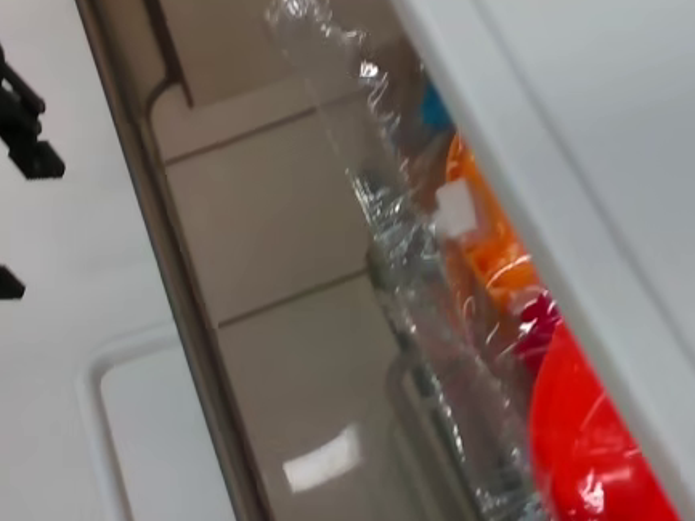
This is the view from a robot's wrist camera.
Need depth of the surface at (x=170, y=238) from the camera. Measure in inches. 9.4 inches
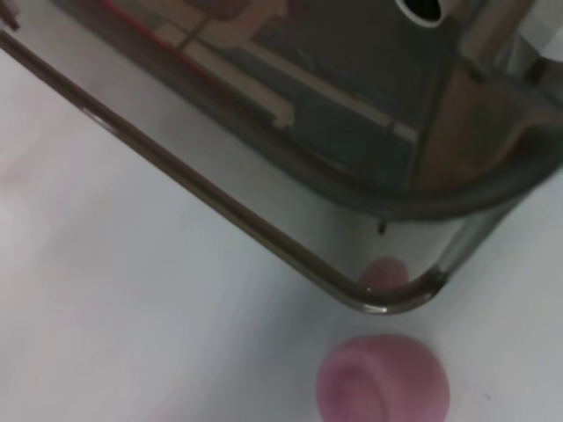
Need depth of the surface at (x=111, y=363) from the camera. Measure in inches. 13.4 inches
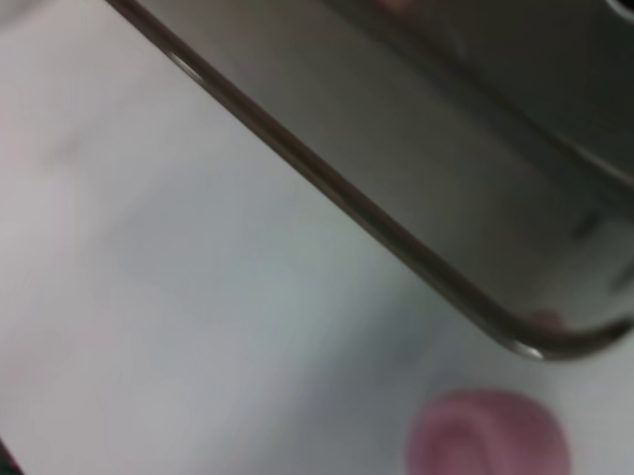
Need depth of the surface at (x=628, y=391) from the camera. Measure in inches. 12.5 inches
